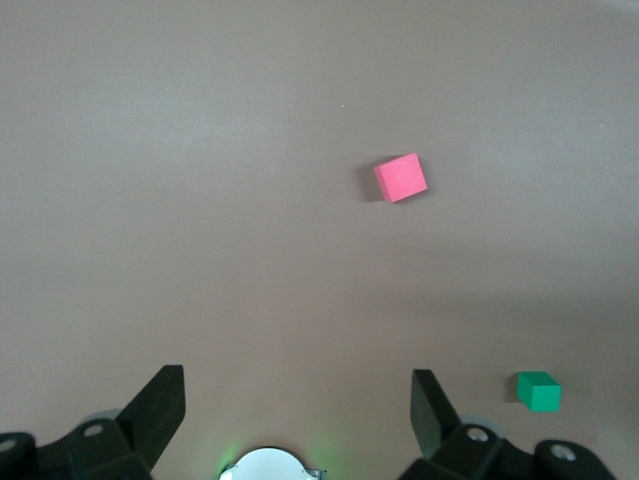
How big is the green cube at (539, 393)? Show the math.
Real size: about 7.0 cm
Opposite edges: (539, 371), (539, 411)
Size in pixels = 411 - 371 = 40 px
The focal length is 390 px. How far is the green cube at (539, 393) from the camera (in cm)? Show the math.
Depth = focal length * real size / size in pixels = 390 * 7.0 / 40 = 68.2 cm
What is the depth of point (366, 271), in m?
0.678
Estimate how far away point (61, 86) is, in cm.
61.9
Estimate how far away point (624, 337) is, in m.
0.706
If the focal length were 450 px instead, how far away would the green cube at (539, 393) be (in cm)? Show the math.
Depth = focal length * real size / size in pixels = 450 * 7.0 / 40 = 78.8 cm
